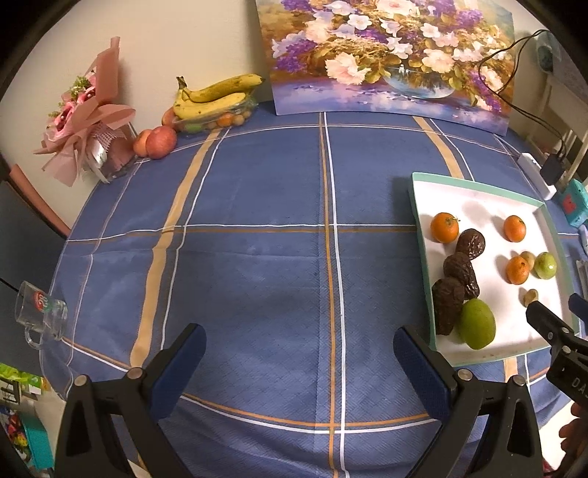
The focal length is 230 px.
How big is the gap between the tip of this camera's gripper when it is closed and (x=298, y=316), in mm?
87

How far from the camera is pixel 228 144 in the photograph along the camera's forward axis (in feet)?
1.211

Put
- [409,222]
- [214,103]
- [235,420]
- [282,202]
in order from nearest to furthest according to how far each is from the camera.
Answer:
[235,420], [409,222], [282,202], [214,103]

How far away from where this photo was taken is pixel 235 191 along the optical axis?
1.000ft

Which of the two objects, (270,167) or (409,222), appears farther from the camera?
(270,167)

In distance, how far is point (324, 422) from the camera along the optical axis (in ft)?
0.531

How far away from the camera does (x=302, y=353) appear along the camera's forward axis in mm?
197

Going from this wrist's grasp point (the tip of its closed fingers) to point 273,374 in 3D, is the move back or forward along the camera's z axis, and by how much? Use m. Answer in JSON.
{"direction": "forward", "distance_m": 0.060}

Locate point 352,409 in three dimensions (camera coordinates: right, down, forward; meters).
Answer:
(0.050, 0.134, 0.165)

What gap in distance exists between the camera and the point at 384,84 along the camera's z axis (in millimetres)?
326

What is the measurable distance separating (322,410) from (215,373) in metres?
0.110

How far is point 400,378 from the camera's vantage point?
0.173 meters

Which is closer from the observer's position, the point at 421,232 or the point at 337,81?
the point at 421,232

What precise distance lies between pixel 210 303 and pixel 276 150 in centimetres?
25.5

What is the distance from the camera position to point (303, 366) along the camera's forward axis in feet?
0.628

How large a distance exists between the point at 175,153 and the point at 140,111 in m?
0.240

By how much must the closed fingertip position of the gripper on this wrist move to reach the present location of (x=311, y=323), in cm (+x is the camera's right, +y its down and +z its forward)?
(1.4, 2.7, 8.0)

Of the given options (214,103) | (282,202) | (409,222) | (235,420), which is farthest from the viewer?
(214,103)

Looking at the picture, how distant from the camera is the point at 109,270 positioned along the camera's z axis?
27.4 centimetres

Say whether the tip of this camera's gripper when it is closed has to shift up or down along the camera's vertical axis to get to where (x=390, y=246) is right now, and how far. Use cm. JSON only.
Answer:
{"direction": "up", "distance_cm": 4.9}

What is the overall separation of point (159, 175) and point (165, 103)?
0.813 ft

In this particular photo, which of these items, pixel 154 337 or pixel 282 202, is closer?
pixel 154 337

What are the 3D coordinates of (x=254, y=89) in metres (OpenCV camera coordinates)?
(-0.090, -0.361, 0.377)

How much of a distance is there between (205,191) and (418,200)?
12.04 inches

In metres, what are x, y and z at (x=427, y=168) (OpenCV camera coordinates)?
(0.198, -0.136, 0.283)

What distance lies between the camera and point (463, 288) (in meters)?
0.173

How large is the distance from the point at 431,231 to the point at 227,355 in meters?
0.259
